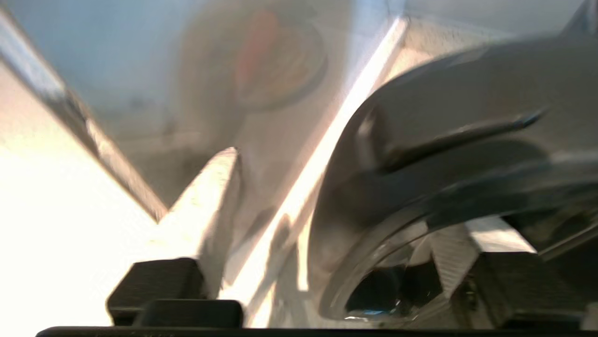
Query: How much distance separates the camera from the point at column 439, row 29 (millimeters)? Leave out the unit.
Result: 359
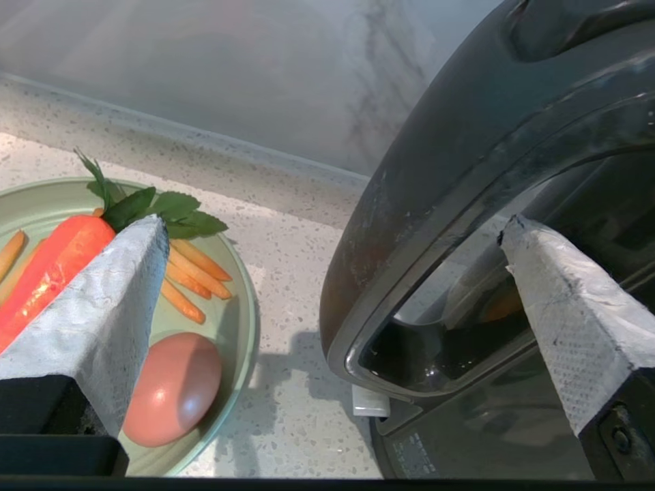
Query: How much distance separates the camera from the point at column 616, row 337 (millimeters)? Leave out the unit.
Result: 86
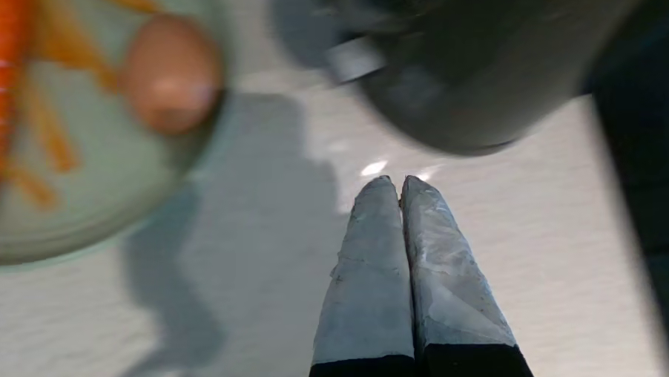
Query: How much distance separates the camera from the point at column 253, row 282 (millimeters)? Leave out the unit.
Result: 235
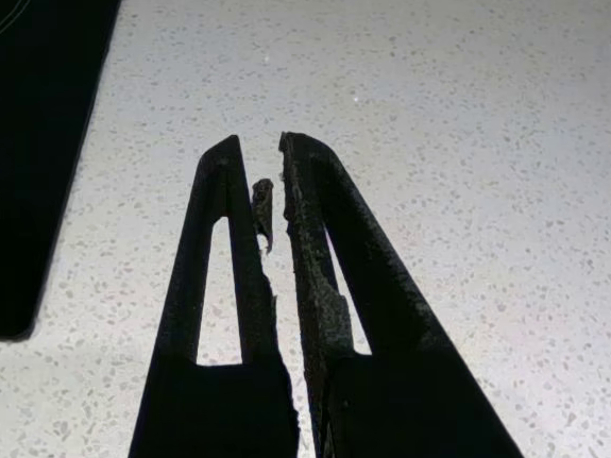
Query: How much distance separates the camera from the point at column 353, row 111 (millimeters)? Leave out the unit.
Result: 394
